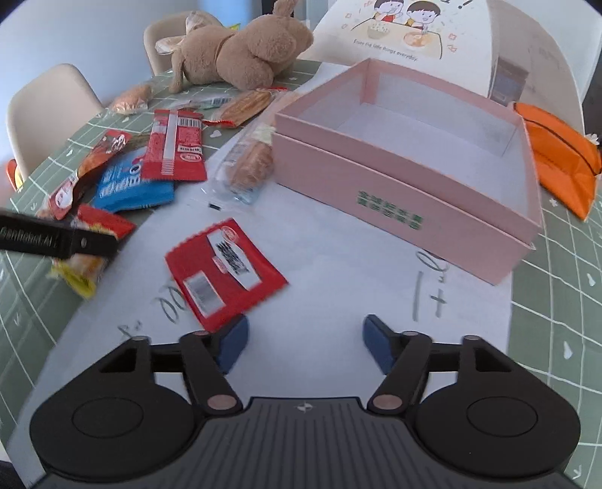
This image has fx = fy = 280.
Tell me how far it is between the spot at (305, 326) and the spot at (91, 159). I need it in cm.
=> ~29.5 cm
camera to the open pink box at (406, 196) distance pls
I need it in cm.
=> ~17.5 cm
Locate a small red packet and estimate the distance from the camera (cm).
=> (224, 271), 18.7 cm
